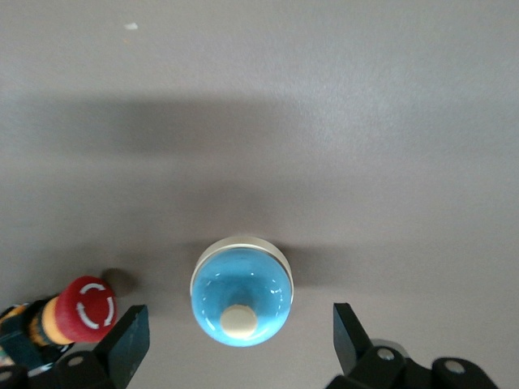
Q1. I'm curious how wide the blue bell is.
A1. Approximately 2.3 inches.

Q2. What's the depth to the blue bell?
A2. Approximately 6.4 inches.

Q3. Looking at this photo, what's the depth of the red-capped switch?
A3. Approximately 6.8 inches.

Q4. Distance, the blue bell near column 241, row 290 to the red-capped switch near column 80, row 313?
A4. Approximately 3.7 inches.

